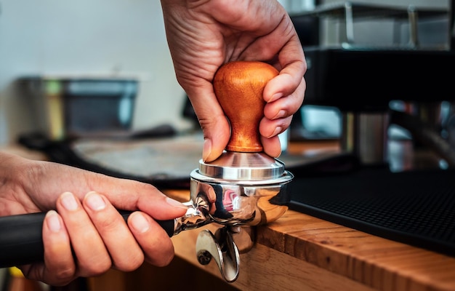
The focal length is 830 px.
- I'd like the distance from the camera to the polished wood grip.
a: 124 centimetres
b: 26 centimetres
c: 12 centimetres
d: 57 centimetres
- d
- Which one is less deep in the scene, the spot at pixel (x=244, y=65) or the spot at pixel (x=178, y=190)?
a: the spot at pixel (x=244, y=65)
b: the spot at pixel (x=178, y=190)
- a
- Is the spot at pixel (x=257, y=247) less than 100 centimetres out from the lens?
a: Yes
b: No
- a
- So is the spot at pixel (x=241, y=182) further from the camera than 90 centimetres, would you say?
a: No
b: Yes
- a
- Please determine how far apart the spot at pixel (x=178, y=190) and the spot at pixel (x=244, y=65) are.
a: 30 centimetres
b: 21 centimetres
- b
